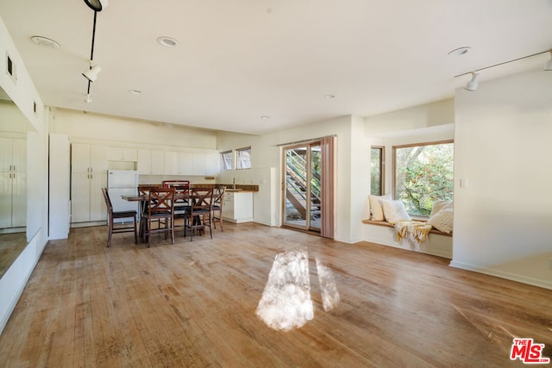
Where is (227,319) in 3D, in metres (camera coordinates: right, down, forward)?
(-0.40, 1.11, 2.04)

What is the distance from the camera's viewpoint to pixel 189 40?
7.16 feet

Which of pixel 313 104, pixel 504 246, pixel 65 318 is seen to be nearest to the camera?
pixel 65 318

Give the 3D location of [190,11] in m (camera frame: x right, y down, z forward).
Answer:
(-0.62, -1.25, 1.80)

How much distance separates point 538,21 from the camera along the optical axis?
6.27 feet

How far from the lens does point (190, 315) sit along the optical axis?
209 cm

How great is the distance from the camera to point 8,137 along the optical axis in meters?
2.28

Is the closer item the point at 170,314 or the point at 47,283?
the point at 170,314

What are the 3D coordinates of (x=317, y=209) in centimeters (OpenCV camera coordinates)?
(91, 56, 544)

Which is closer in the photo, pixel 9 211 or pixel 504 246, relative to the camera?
pixel 9 211

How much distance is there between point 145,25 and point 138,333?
2.37m

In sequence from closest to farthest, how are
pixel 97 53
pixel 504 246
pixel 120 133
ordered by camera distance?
pixel 97 53, pixel 504 246, pixel 120 133

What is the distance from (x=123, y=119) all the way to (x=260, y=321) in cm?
688

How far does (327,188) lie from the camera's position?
4.90 meters

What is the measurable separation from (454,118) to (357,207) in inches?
81.2

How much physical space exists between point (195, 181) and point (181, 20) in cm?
667

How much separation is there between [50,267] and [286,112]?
406cm

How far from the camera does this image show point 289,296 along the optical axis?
2.43m

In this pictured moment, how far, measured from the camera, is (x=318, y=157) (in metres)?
5.37

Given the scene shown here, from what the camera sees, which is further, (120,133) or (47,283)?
(120,133)

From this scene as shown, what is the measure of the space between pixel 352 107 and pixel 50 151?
5.50 m

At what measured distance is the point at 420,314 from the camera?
7.00 feet

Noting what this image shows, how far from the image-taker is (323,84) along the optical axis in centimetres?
313
